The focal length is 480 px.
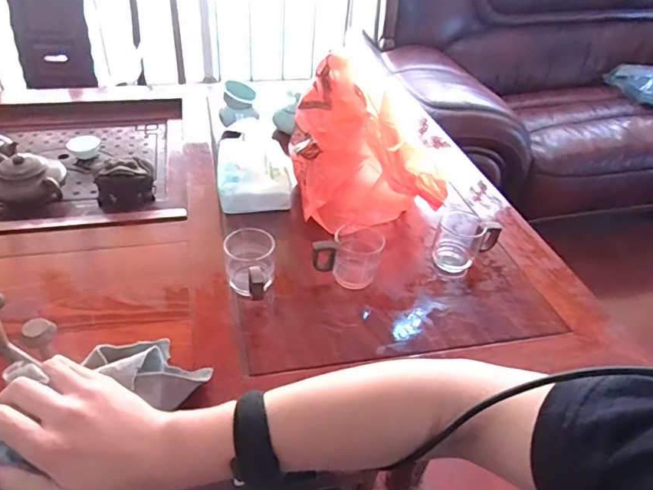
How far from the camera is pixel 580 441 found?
28.1cm

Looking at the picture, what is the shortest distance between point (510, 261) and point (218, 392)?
1.403 ft

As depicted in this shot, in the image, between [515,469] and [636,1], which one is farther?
[636,1]

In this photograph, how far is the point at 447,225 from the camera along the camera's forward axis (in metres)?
0.749

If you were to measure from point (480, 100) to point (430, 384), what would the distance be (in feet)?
4.559

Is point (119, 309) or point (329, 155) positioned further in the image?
point (329, 155)

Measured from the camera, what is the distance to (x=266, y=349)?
0.520 m

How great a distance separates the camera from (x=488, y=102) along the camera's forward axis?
155.4cm

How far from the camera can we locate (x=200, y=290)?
57.3 cm

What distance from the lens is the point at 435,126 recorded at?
3.133 ft

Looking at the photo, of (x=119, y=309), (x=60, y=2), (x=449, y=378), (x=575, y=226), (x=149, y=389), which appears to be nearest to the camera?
(x=449, y=378)

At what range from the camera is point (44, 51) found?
1388 millimetres

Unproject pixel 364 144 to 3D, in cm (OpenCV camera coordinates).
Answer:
(5.2, -14.0, 67.4)

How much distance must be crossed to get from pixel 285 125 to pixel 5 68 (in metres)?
1.450

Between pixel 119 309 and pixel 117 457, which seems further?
pixel 119 309

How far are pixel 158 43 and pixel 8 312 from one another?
165.4 cm

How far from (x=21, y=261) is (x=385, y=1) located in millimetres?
1668

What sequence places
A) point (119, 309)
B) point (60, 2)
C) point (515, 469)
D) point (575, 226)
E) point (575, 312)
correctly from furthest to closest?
1. point (575, 226)
2. point (60, 2)
3. point (575, 312)
4. point (119, 309)
5. point (515, 469)

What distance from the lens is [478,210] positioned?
0.775 m

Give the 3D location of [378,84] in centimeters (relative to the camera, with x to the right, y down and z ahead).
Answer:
(18.9, -59.5, 179.9)

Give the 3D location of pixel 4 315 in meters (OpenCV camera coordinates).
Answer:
(-0.358, 0.078, 0.511)

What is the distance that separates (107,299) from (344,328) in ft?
0.921

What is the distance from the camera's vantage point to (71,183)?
75.9 centimetres
